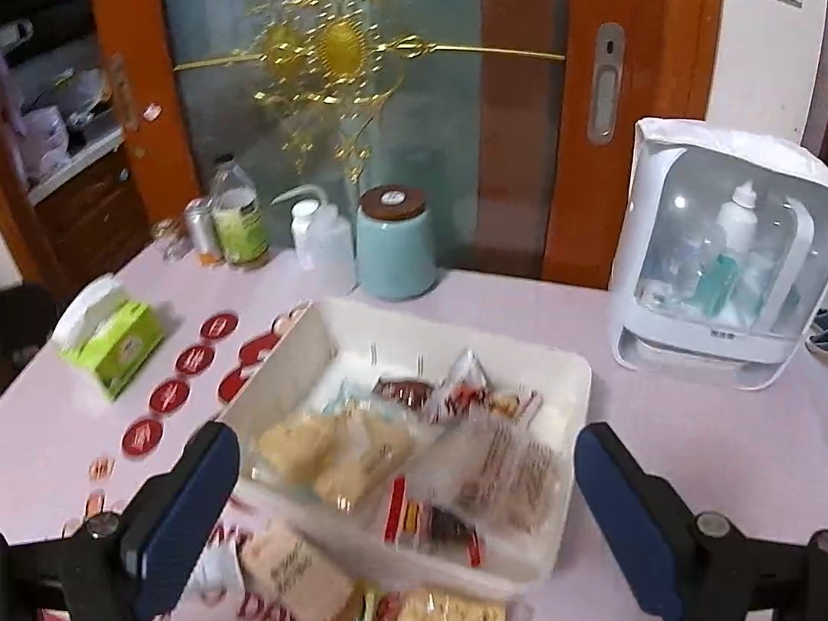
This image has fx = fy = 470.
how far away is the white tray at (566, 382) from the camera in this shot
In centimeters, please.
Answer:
46.6 cm.
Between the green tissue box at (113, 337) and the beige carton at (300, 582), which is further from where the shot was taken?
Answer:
The green tissue box.
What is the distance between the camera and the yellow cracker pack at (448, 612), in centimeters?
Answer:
31.6 cm.
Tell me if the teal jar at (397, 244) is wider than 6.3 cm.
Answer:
Yes.
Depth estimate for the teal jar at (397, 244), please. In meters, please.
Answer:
0.606 m.
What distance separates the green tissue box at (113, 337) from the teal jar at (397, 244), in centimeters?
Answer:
39.7 cm.
